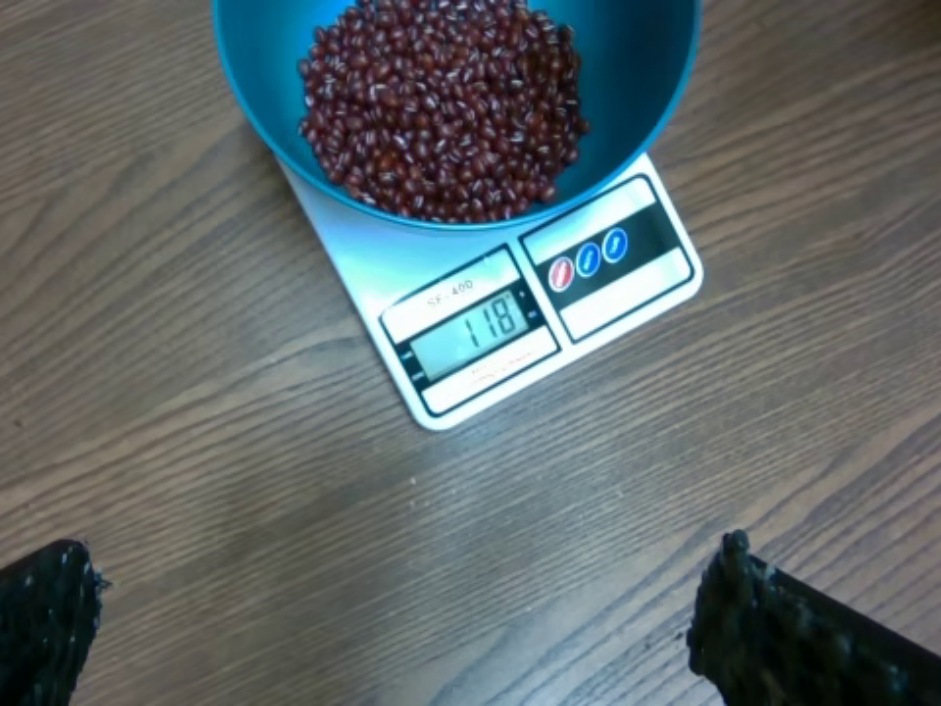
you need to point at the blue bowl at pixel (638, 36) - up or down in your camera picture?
up
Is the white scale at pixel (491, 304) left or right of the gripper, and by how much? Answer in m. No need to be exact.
right: 0.04 meters
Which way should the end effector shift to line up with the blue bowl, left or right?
right
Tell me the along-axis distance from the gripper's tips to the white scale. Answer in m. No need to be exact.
0.20 meters
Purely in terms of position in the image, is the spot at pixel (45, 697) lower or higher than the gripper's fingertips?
lower
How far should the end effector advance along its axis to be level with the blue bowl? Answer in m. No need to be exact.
0.21 meters
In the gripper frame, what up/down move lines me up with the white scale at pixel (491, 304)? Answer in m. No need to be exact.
down: 0.04 meters
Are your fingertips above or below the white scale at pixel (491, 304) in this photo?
below
